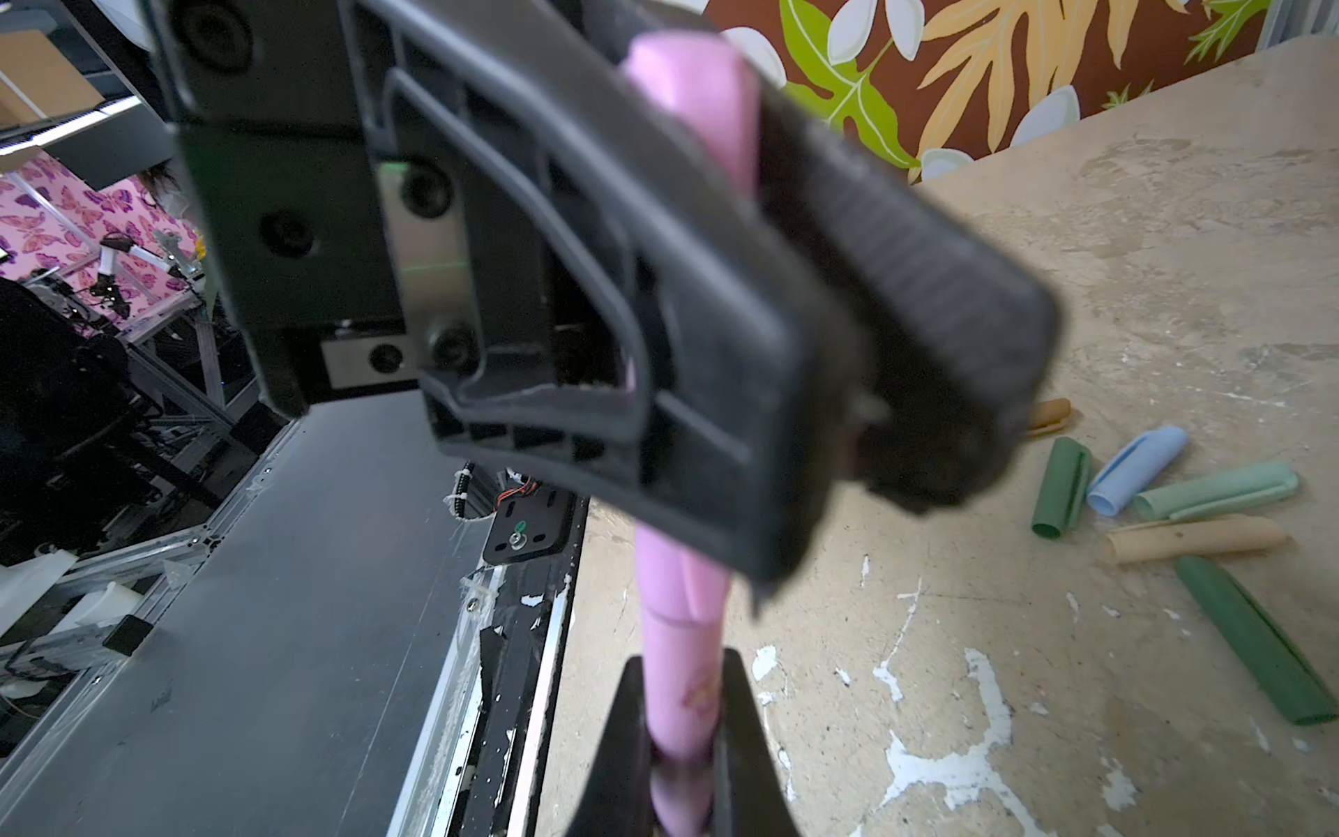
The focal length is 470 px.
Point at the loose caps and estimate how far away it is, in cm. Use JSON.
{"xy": [1135, 466], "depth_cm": 23.2}
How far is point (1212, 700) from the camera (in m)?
0.178
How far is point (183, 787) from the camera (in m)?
0.343
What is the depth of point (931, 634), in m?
0.228
